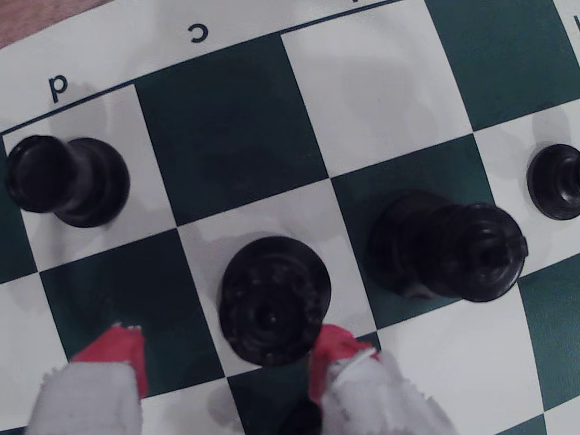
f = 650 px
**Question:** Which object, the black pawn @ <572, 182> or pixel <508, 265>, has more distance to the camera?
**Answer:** The black pawn @ <572, 182>

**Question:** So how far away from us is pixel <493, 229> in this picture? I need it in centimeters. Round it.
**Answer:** 9cm

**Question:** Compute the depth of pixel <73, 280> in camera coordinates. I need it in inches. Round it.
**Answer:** 6in

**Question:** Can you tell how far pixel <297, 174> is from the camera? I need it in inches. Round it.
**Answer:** 6in

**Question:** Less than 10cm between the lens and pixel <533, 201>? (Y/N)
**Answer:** N

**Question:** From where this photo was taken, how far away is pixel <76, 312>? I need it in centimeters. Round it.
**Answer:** 15cm

